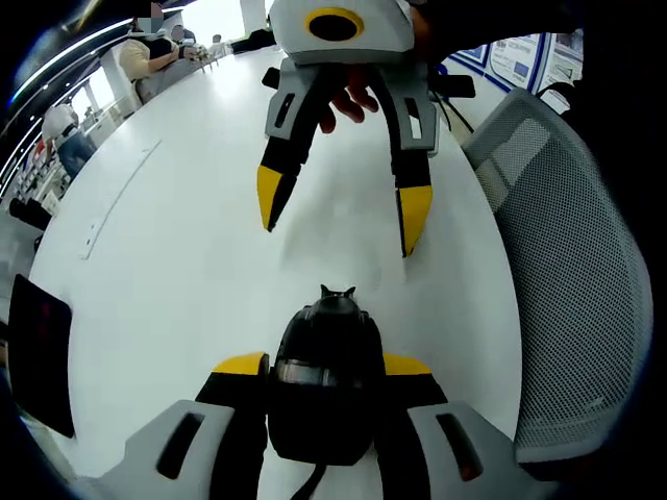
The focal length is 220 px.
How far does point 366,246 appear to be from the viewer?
19.1cm

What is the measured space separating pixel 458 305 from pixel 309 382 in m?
0.150

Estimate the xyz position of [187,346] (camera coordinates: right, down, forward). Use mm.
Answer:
(-119, 77, 146)

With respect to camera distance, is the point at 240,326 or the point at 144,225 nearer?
the point at 240,326

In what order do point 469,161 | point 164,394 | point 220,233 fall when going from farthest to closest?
point 469,161 > point 220,233 > point 164,394

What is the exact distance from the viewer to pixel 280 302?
0.170 metres

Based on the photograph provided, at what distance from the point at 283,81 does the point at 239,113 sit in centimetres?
31.2

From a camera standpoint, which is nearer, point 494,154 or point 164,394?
point 164,394

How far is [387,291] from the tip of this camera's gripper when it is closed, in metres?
0.076

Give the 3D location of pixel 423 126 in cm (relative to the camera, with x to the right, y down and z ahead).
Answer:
(5.5, -7.5, 10.5)

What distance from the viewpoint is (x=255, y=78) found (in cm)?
47.2

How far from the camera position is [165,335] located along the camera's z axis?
5.86 inches

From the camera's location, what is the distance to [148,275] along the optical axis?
0.178 m

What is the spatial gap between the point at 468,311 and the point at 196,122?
21.73 inches

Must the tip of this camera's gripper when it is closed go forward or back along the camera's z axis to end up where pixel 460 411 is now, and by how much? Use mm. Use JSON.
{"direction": "back", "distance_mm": 66}

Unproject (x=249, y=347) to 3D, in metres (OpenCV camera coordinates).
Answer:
(-0.061, 0.071, 0.150)

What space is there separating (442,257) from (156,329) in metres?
0.276

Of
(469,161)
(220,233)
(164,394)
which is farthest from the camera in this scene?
(469,161)

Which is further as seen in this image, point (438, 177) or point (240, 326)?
point (438, 177)

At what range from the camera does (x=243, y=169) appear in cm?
24.7

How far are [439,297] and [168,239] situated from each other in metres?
0.280

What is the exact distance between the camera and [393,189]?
0.742 ft

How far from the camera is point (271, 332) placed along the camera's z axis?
0.519 feet

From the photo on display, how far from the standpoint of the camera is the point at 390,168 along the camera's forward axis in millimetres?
243

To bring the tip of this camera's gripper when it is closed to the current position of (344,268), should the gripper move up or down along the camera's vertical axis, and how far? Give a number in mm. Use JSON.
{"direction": "up", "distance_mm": 47}

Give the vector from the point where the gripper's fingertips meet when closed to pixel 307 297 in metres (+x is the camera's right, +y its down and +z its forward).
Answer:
(-0.020, -0.025, 0.056)

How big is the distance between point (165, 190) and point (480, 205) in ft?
1.371
